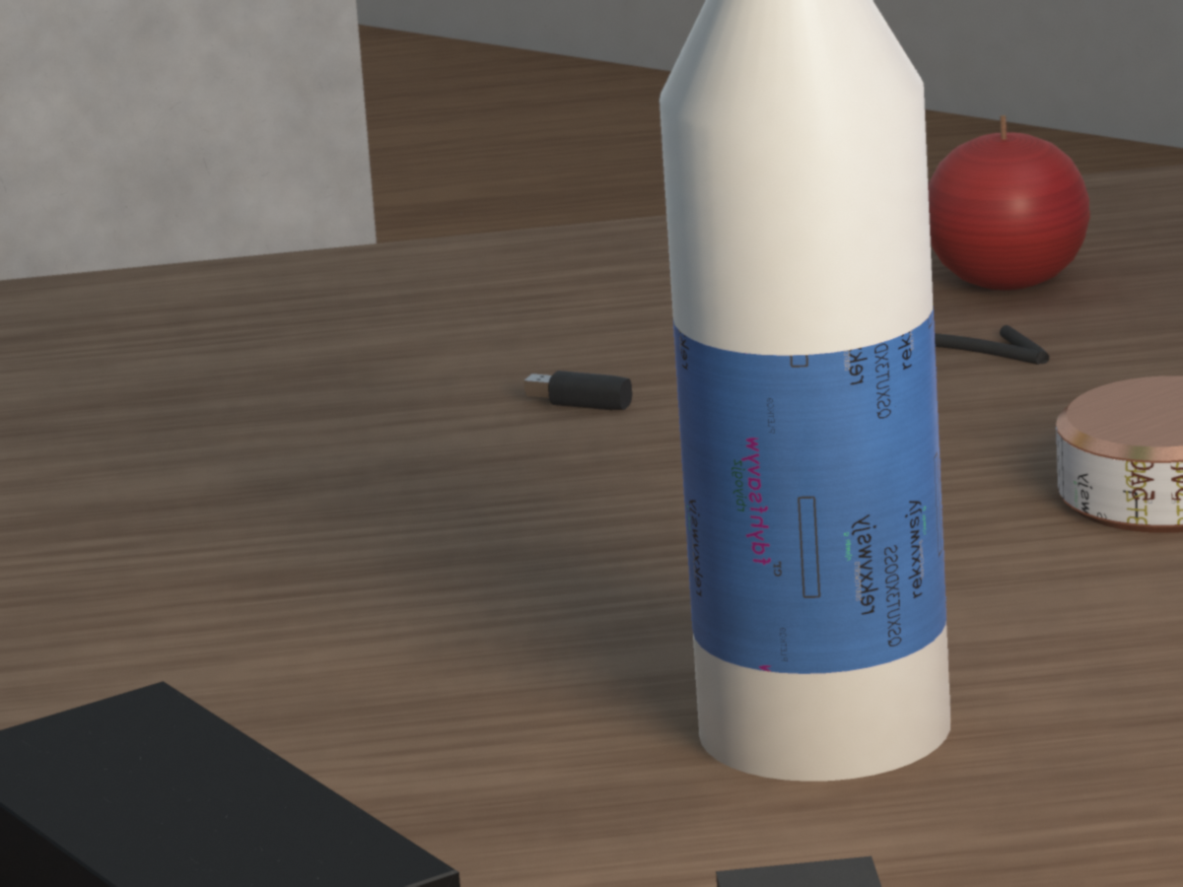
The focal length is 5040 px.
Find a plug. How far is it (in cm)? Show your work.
Location: (582, 389)
Edges: (524, 384), (631, 394)
Span in the image = sqrt((631 - 524)^2 + (394 - 384)^2) = 107 px
True span ≈ 4.6 cm
Depth = focal length * true span / span in the image = 5040 * 4.6 / 107 = 216.7 cm
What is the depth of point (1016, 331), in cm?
211.3
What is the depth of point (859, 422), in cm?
167.7
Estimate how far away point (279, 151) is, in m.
3.361
